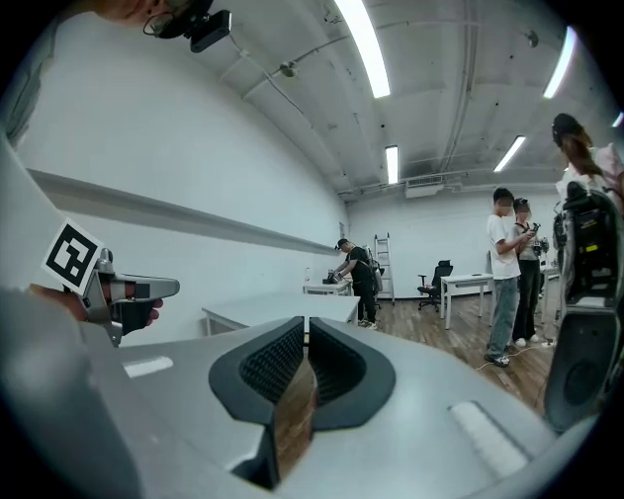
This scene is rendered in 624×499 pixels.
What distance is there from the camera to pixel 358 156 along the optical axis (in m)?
2.699

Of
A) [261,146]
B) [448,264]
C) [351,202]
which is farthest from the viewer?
[351,202]

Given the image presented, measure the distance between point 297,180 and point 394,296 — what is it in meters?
3.291

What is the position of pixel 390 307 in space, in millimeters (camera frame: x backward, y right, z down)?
(-2987, 1716, 1288)

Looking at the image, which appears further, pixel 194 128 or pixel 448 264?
pixel 448 264

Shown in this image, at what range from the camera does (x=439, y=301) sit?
8.599 ft

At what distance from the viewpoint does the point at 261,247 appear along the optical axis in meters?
1.651

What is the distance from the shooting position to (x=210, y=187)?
1.032 meters

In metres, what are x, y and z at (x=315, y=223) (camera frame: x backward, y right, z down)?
(-2.544, 0.068, -0.441)

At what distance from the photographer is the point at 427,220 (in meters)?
3.312

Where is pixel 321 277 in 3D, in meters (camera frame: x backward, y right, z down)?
(-2.823, 0.187, 0.526)

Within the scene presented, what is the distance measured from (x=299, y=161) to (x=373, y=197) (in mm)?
2658

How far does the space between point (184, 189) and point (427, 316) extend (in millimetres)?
3661

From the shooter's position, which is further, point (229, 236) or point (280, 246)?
point (280, 246)

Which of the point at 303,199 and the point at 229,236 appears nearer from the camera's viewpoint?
the point at 229,236

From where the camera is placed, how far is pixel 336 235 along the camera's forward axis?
335.2 centimetres

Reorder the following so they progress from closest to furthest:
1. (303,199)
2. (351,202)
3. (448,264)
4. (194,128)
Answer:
(194,128)
(303,199)
(448,264)
(351,202)

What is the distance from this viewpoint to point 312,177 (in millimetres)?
2626

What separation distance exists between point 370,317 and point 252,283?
185.7 cm

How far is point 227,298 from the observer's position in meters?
1.215

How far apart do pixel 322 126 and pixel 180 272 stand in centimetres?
265.9

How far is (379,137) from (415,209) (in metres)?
2.237

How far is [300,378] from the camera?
3.619ft
